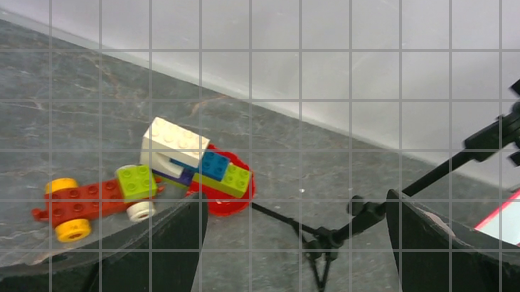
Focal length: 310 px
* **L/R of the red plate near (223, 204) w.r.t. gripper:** Left.
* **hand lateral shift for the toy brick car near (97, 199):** Left: 21cm.
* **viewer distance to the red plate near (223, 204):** 38cm.
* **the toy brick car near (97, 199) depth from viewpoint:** 31cm.
